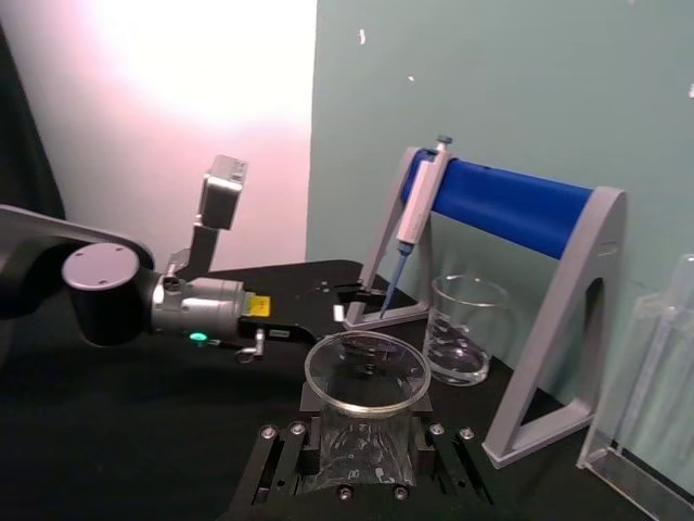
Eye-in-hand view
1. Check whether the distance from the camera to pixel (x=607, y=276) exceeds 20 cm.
yes
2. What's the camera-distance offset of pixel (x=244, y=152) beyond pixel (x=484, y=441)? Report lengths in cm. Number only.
56.6
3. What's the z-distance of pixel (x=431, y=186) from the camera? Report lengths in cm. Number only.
51.9
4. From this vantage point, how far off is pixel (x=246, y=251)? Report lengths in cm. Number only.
110.8
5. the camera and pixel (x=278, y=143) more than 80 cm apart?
yes
